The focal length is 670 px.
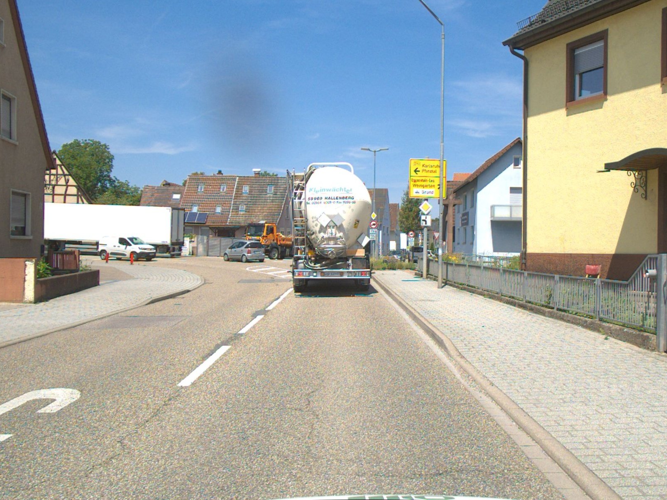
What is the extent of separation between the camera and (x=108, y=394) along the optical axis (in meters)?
7.10

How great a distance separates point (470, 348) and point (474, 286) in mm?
10950

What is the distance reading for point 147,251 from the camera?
5010 cm

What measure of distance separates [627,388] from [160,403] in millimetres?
4721

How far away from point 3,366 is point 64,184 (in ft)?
192

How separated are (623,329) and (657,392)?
132 inches

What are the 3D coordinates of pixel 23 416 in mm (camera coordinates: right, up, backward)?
(-2742, -1412, -6117)

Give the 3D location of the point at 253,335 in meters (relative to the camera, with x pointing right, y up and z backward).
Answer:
(-1.38, -1.41, -11.73)

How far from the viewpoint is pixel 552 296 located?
13170mm

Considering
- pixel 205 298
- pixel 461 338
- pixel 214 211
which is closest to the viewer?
pixel 461 338

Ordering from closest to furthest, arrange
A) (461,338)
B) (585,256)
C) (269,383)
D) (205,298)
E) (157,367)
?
(269,383) < (157,367) < (461,338) < (585,256) < (205,298)

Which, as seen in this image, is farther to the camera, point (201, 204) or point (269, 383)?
point (201, 204)

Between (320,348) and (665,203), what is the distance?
29.3 ft

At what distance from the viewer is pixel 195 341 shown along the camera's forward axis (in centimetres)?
1097

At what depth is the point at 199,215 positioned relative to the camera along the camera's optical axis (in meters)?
71.0

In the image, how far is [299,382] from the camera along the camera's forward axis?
7.81m

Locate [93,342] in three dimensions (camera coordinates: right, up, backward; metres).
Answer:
(-3.89, -1.43, -11.14)

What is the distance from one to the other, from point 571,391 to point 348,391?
2.31 metres

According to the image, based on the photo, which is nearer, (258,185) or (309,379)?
(309,379)

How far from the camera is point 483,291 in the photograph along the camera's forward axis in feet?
59.8

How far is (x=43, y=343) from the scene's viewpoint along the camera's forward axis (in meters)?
10.9

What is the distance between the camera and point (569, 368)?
7.91 meters

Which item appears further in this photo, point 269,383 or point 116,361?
point 116,361
